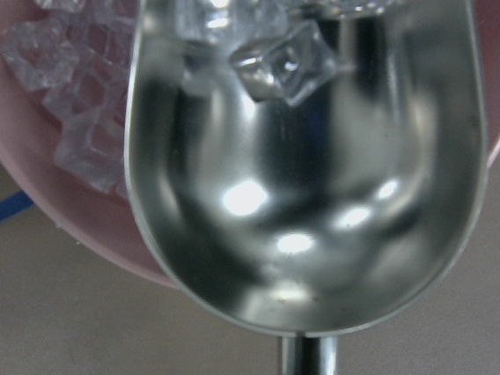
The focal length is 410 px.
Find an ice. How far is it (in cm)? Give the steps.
Position in the image: (286, 68)
Endpoints: (246, 88), (326, 44)
Span in the image = √((326 - 246)² + (88 - 44)²) = 91 px
Physical span ≈ 3.2 cm
Distance from the camera = focal length × physical span / span in the image = 410 × 3.2 / 91 = 14.4 cm
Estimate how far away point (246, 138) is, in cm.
14.1
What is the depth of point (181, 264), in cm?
12.2
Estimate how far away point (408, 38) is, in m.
0.136
